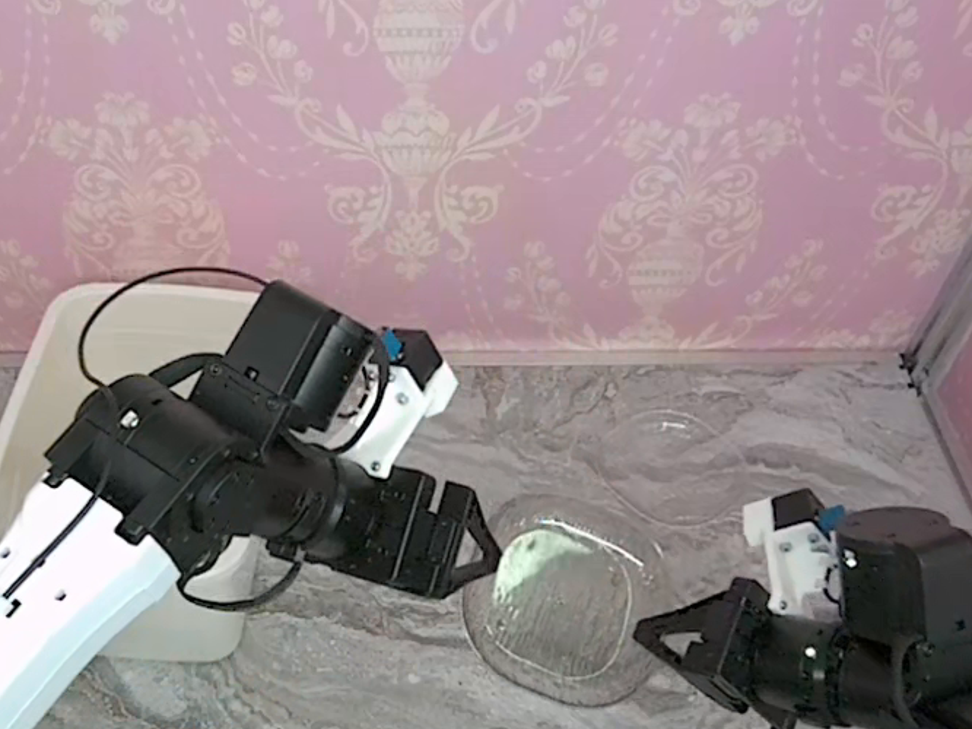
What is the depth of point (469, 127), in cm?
104.8
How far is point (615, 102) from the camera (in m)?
1.024
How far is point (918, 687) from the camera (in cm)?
56.0
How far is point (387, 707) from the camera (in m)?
0.967
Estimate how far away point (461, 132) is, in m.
1.049
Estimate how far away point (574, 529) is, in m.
0.778
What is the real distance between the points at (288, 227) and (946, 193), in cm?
67.5
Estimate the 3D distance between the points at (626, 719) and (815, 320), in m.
0.566
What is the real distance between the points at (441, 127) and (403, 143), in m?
0.040
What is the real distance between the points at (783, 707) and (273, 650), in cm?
47.9
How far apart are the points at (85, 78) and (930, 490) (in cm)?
94.0
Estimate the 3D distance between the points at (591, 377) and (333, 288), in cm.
31.0
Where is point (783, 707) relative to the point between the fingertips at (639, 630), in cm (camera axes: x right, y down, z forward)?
6.1, 3.2, -9.7
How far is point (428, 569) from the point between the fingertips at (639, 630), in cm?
22.9
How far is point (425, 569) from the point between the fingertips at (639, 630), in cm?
22.9
